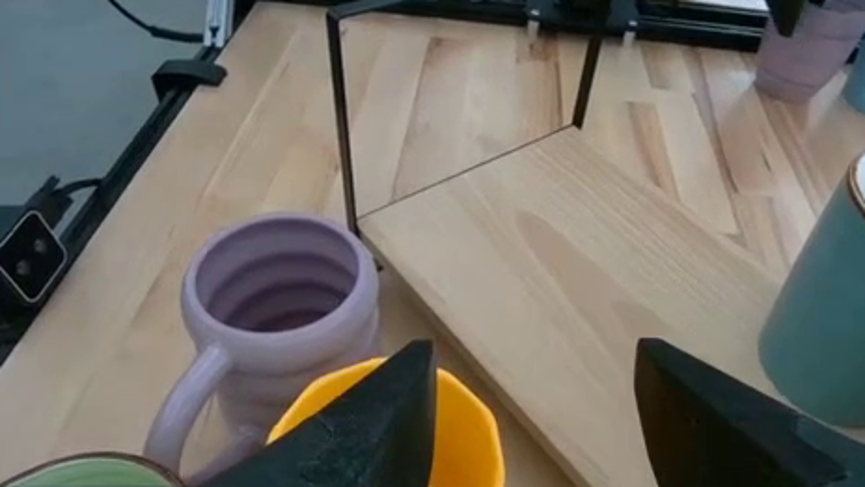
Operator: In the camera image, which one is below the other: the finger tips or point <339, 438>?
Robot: point <339, 438>
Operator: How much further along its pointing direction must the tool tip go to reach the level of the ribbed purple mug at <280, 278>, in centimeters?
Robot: roughly 19.0 centimeters
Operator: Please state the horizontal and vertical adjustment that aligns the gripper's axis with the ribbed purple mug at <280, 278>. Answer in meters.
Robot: 0.118 meters left; 0.064 meters down
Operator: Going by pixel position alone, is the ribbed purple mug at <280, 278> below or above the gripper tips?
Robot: above
